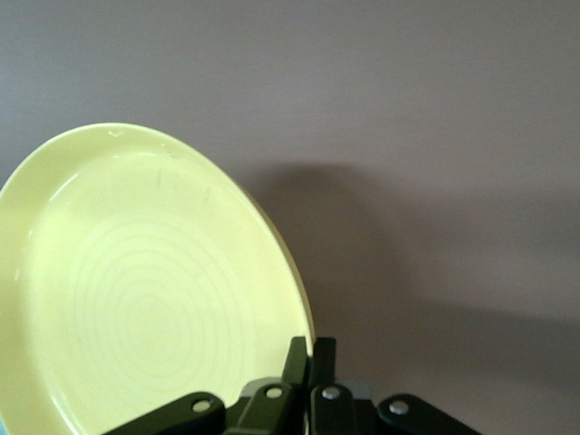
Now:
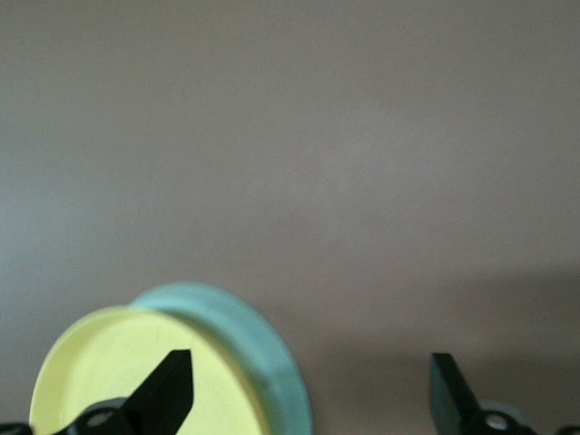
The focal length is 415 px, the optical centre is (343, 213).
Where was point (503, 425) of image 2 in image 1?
on the gripper
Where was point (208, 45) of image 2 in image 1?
out of view
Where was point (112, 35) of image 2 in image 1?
out of view
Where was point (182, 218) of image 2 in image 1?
out of view
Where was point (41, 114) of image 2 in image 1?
out of view
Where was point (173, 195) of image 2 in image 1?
out of view
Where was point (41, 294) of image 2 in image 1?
out of view
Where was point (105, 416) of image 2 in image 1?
on the gripper
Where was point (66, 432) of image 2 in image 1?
on the gripper
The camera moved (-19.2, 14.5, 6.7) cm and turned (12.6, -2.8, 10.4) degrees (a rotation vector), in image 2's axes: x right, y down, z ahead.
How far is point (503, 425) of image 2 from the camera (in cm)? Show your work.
In image 1: it moves with the camera, so can't triangulate
Depth: about 10.3 cm
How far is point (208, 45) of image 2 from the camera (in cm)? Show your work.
In image 1: out of view, so can't triangulate
Depth: about 29.1 cm
